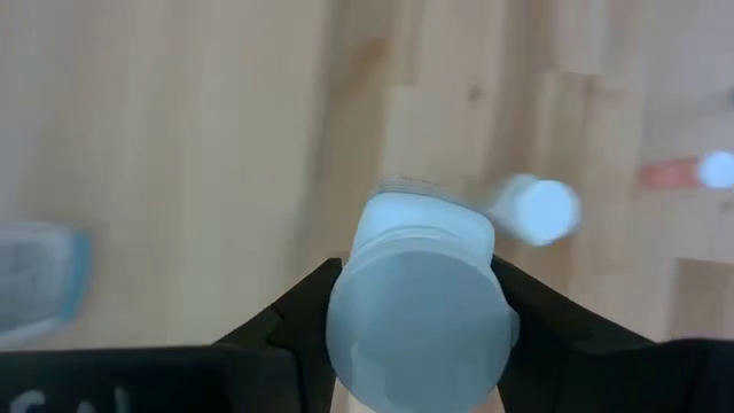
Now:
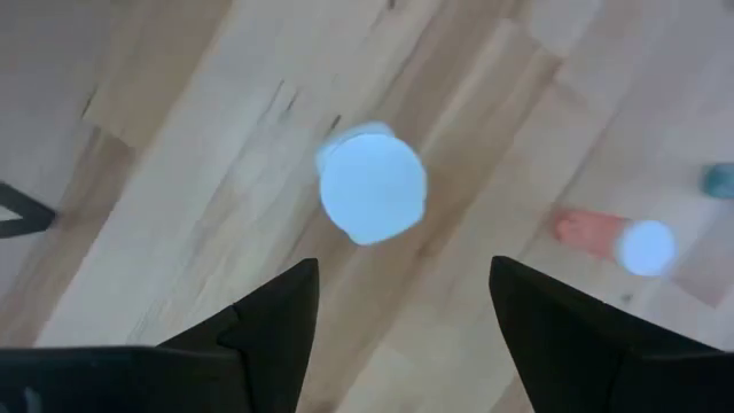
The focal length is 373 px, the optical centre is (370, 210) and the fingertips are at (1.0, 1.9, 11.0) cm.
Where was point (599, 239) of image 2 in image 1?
[684, 175]
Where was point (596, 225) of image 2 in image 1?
[676, 166]
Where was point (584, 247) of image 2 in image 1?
[675, 183]
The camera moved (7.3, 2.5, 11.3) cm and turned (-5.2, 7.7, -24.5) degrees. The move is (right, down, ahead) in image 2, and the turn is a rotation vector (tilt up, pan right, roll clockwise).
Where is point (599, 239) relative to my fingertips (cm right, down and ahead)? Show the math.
Same point in image 1: (684, 175)
Lens distortion: small, but the shift is too small to rely on once the turn is undone
Depth ≈ 18.8 cm
Right of the camera ≈ 11.7 cm
Down from the camera ≈ 1.5 cm
From the fingertips = (right, down, depth) − fingertips = (11.7, 1.5, 18.8) − (1.0, 1.9, 11.0) = (10.7, -0.4, 7.8) cm
Between the fingers? no
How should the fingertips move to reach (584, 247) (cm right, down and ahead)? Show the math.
Same point in image 1: (675, 183)
Lens distortion: small, but the shift is too small to rely on once the turn is undone
Depth ≈ 20.7 cm
Right of the camera = (x − centre x) × depth ÷ focal length = (584 − 370) × 20.7 ÷ 373 = 11.9 cm
Down from the camera = (y − centre y) × depth ÷ focal length = (247 − 210) × 20.7 ÷ 373 = 2.1 cm
From the fingertips = (right, down, depth) − fingertips = (11.9, 2.1, 20.7) − (1.0, 1.9, 11.0) = (10.9, 0.2, 9.7) cm
Between the fingers? no
